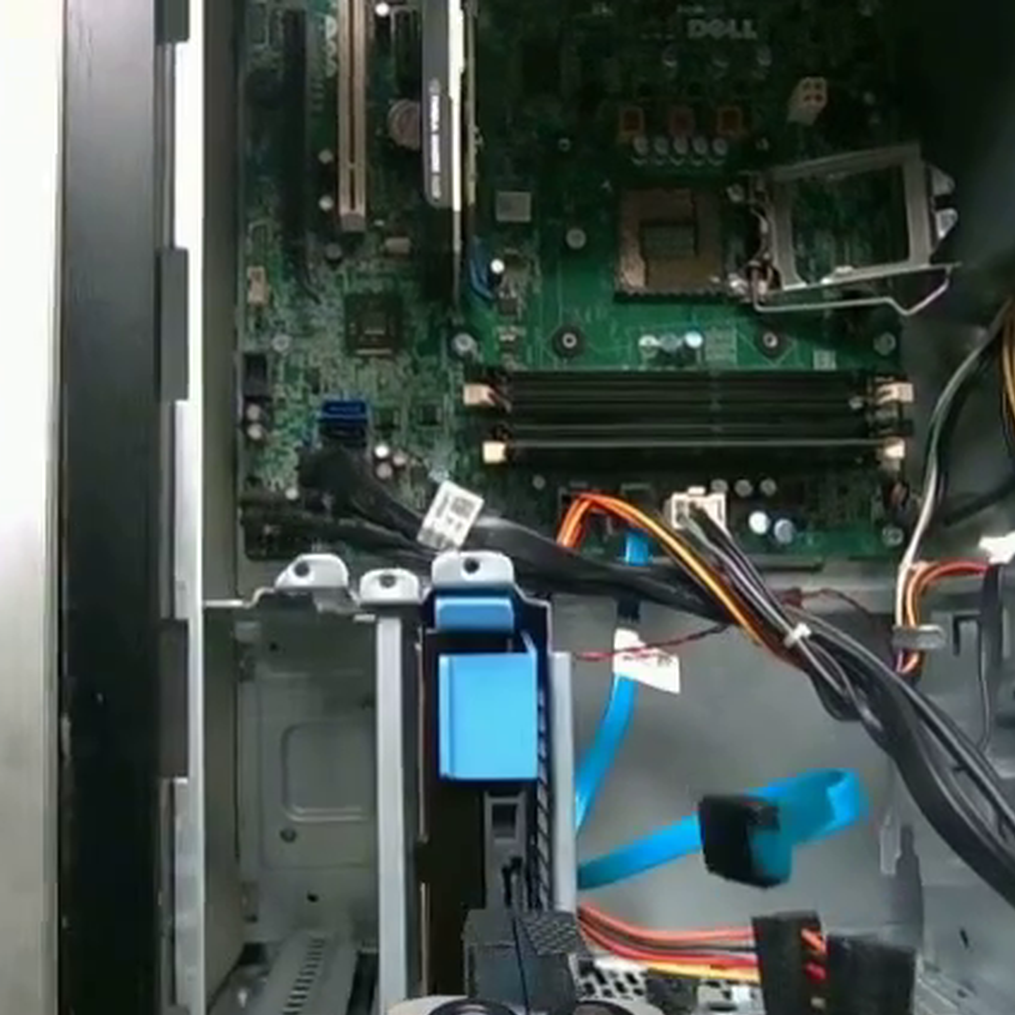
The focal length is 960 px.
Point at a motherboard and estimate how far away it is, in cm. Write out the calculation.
Pixel: (569, 245)
Endpoints: (241, 283), (932, 283)
Apparent span = 932 − 241 = 691 px
True span ≈ 24.5 cm
Depth = focal length × true span ÷ apparent span = 960 × 24.5 ÷ 691 = 34.0 cm
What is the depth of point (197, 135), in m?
0.20
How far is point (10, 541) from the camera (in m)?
0.36
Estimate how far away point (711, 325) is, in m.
0.35
